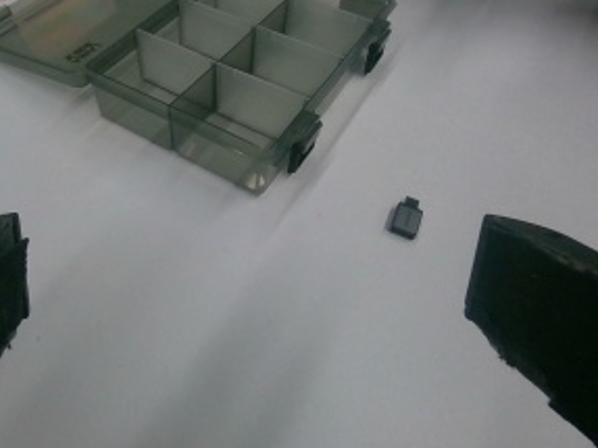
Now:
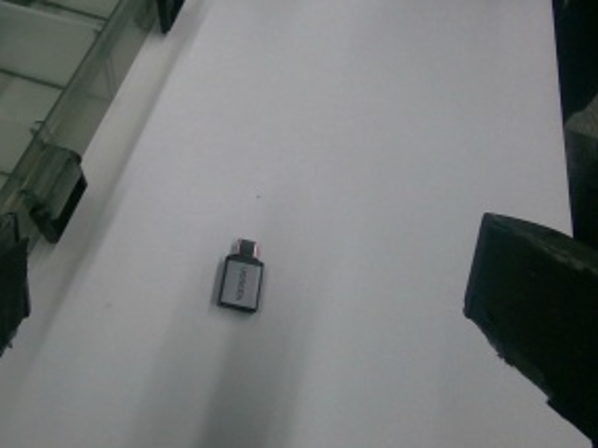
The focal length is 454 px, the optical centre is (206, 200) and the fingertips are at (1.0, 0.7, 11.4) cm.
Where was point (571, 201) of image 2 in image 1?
out of view
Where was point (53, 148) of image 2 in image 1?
[312, 115]
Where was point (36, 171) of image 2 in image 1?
[303, 124]
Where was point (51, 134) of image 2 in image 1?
[311, 107]
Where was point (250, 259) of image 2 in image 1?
[414, 207]
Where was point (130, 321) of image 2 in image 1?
[332, 226]
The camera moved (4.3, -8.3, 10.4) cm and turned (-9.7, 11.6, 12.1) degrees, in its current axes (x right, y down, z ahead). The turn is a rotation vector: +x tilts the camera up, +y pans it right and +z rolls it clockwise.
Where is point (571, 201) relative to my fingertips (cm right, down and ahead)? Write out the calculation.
Match in image 1: out of view, so can't triangulate
Depth ≈ 25.3 cm
Right of the camera ≈ 20.6 cm
Down from the camera ≈ 0.0 cm
From the fingertips = (right, down, depth) - fingertips = (20.6, 0.0, 25.3) - (1.0, 0.7, 11.4) = (19.6, -0.7, 13.9) cm
Between the fingers? no
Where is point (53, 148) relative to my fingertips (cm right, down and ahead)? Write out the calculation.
Match in image 1: (312, 115)
Lens distortion: small
With the camera's turn undone = (312, 115) rotated by (9.7, -11.6, -12.1) degrees = (193, 24)
Shift in x = 193 - 53 = 140 px
Pixels from centre = 193 - 206 = -13 px
Depth = (focal length × move right - pixels from centre × move ahead) / shift = (454 × 4.3 - (-13) × 10.4) / 140 = (1952.2 - (-135.2)) / 140 = 2087.4 / 140 = 14.9 cm
Right of the camera = (x - centre x) × depth / focal length = (53 - 206) × 14.9 / 454 = -5.0 cm
Down from the camera = (y - centre y) × depth / focal length = (148 - 200) × 14.9 / 454 = -1.7 cm
From the fingertips = (right, down, depth) - fingertips = (-5.0, -1.7, 14.9) - (1.0, 0.7, 11.4) = (-6.0, -2.4, 3.5) cm
Between the fingers? no
